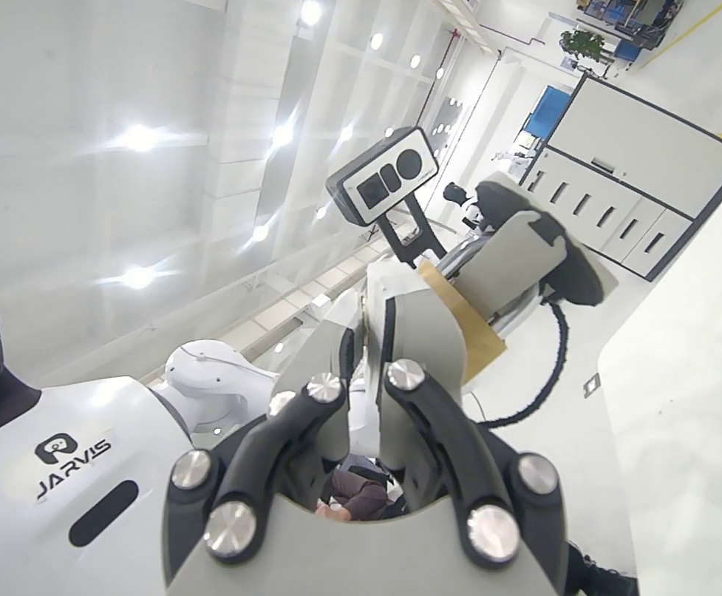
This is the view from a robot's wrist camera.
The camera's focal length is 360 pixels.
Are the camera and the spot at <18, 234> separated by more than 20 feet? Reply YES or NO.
NO

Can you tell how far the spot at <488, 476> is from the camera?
Around 0.2 feet

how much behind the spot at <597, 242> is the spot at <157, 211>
Around 4.5 feet

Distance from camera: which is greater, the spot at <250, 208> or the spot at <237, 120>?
The spot at <250, 208>

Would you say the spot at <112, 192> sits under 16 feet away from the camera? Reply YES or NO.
YES

